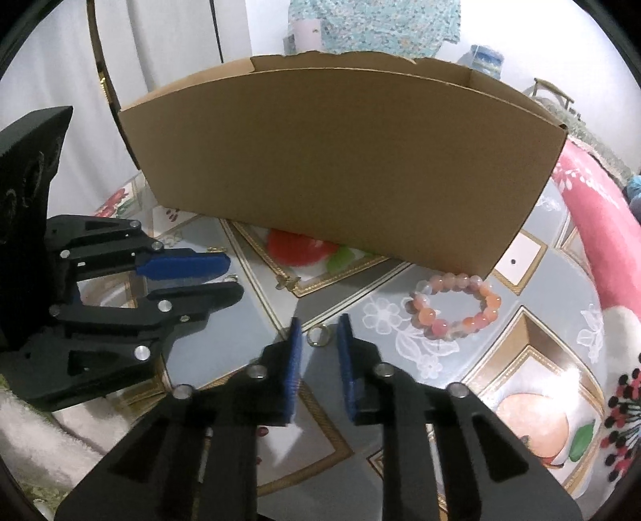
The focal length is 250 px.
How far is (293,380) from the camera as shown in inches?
3.00

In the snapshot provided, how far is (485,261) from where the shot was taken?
4.83 inches

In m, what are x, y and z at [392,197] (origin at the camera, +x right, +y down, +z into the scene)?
(0.038, -0.034, 0.116)

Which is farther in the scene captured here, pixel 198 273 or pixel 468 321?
pixel 198 273

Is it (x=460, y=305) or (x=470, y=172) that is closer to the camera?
(x=470, y=172)

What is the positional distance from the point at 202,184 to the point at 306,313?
120 millimetres

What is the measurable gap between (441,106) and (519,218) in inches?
2.70

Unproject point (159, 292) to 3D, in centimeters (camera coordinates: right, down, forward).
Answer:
(-7.8, 1.3, 10.4)

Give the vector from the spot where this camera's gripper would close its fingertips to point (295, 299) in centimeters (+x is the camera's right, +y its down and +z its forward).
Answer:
(-1.4, -1.6, 1.3)

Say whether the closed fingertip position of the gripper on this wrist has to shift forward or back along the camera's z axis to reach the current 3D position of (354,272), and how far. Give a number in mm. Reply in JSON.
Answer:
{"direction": "forward", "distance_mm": 22}

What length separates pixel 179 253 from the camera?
0.433 ft

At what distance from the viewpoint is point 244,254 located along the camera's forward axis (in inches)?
6.55

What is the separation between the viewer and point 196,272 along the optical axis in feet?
0.47

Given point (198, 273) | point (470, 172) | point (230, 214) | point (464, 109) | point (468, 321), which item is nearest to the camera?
point (464, 109)

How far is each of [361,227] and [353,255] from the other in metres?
0.02

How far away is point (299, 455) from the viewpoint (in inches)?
3.52

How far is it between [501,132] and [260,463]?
17.9cm

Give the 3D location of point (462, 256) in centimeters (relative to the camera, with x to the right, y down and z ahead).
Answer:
(8.6, -0.5, 12.7)

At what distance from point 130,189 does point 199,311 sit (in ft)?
0.91

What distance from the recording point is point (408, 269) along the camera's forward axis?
0.15m

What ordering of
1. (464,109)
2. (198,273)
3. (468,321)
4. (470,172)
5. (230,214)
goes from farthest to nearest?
(230,214)
(198,273)
(468,321)
(470,172)
(464,109)

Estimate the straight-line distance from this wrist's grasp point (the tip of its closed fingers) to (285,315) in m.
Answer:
0.02

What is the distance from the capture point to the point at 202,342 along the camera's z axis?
128 mm

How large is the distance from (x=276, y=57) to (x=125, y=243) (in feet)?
0.97

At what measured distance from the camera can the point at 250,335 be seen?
0.13 meters

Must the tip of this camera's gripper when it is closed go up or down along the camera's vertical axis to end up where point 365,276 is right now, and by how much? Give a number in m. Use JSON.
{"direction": "up", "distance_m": 0.030}

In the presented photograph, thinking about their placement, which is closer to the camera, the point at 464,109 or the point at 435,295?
the point at 464,109
